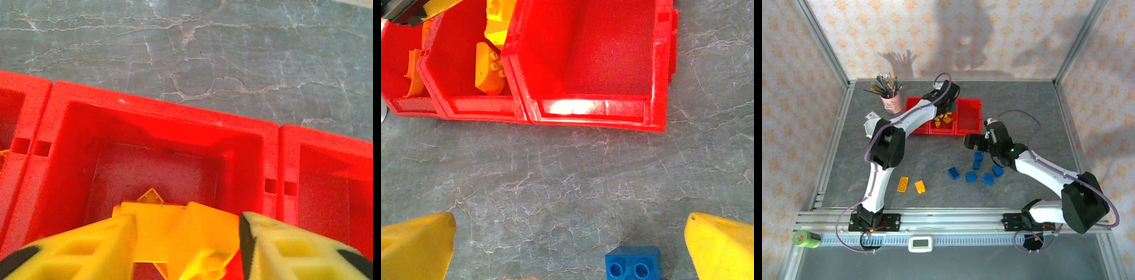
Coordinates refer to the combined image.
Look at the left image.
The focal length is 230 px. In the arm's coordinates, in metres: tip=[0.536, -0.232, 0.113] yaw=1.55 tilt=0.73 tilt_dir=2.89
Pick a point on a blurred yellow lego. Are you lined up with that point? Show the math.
Blurred yellow lego: pixel (192, 234)
Going straight down, the gripper lands at: (181, 222)
Offset right in the image: about 0.004 m
Offset up in the image: about -0.004 m
Image right, in the arm's axes = (cos(yaw), sin(yaw)) = (cos(1.55), sin(1.55)) = (0.021, 1.000)
Image up, in the arm's axes = (-sin(yaw), cos(yaw)) = (-1.000, 0.021)
Move = offset right * image right + offset up * image up = 0.004 * (0.021, 1.000) + (-0.004) * (-1.000, 0.021) = (0.004, 0.004) m
New position = tip + move = (0.536, -0.232) + (0.004, 0.004) = (0.540, -0.228) m
Distance to move = sqrt(0.004^2 + 0.004^2) = 0.006 m
Lined up (within 0.02 m)? 0.006 < 0.02, so yes
